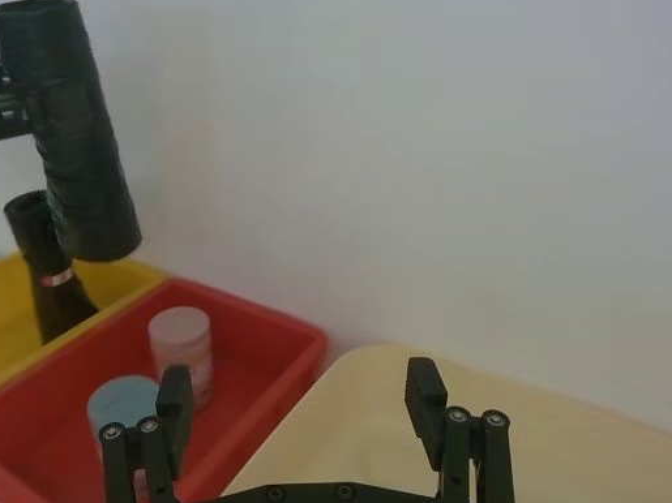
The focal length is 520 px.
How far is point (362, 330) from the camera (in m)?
0.432
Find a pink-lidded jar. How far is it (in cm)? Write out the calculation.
Position in the image: (179, 330)
Edge pixels: (154, 358), (210, 355)
Apparent size = sqrt((210 - 154)^2 + (358 - 355)^2) = 56 px
True size ≈ 4.5 cm
Distance from the camera = focal length * true size / apparent size = 520 * 4.5 / 56 = 41.8 cm
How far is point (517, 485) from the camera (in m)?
0.383
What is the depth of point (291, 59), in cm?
36.1
